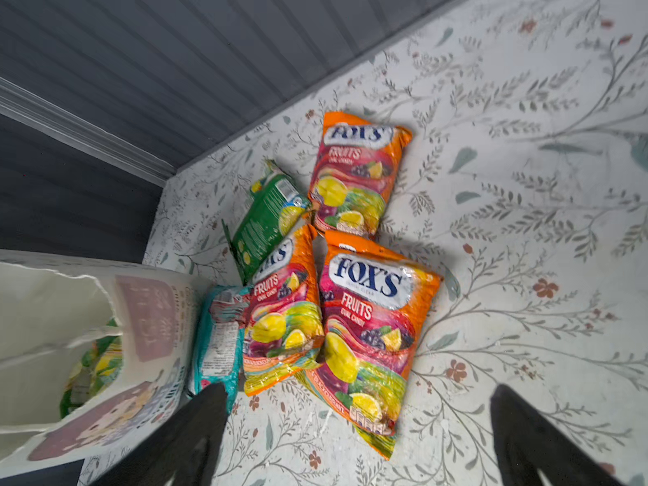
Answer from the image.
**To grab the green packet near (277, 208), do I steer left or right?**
Left

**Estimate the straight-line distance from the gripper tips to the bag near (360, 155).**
9.9 inches

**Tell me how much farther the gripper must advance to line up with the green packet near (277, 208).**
11.1 inches

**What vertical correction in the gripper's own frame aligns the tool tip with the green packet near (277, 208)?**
Down 1.6 inches

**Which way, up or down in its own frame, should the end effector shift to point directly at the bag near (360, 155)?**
Up

